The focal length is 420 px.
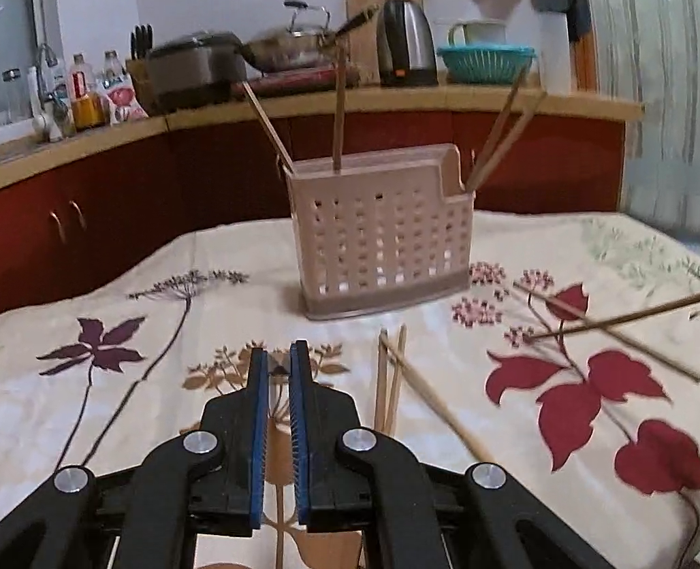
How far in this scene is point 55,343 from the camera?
381mm

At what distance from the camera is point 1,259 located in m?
0.57

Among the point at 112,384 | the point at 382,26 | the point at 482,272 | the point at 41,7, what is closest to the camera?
the point at 112,384

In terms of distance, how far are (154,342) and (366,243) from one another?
233 mm

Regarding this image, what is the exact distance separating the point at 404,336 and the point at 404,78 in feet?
2.44

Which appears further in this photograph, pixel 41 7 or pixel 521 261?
pixel 41 7

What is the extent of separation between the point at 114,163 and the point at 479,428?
0.92 meters

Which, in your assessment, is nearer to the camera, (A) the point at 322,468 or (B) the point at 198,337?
(A) the point at 322,468

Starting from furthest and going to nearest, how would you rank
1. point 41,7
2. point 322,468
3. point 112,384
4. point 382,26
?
1. point 41,7
2. point 382,26
3. point 112,384
4. point 322,468

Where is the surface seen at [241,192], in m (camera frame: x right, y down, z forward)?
(-0.271, -0.231, 1.010)

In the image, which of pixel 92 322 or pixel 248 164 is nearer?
pixel 92 322

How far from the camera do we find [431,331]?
39.0 centimetres

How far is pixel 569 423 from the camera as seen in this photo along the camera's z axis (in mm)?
270

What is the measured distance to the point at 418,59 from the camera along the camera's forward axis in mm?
881

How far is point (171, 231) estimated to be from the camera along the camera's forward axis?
105.1cm

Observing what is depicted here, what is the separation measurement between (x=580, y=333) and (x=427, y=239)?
18.3 cm

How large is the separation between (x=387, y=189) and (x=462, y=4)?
1133 mm

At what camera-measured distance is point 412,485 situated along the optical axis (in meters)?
0.07

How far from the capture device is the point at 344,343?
0.38 m

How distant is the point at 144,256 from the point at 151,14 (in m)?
1.20

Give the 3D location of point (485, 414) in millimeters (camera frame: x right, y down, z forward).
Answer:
(103, 96, 289)

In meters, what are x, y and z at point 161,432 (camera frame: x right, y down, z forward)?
(-0.138, 0.115, 0.279)

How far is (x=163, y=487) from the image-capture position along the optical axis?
6.0cm
